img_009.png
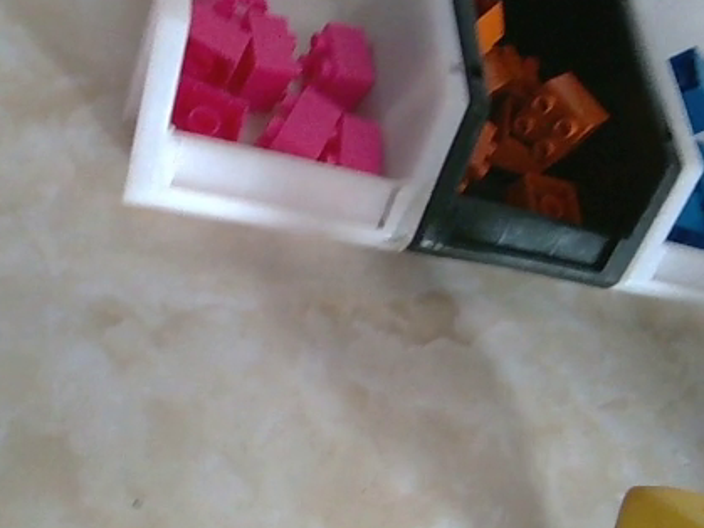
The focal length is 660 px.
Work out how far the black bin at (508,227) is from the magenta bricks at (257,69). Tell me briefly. The distance is about 131 mm.
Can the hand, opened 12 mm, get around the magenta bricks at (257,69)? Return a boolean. False
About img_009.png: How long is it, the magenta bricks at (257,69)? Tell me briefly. About 42 mm.
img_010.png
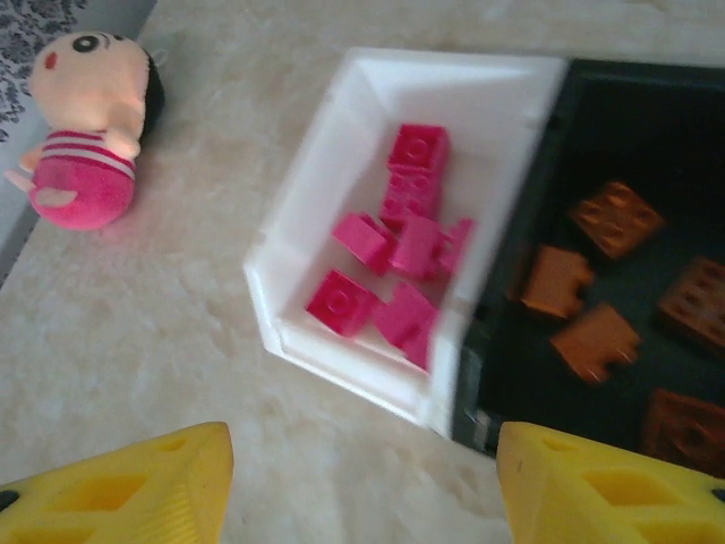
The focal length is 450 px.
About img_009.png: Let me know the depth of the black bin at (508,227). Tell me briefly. It's 295 mm away.
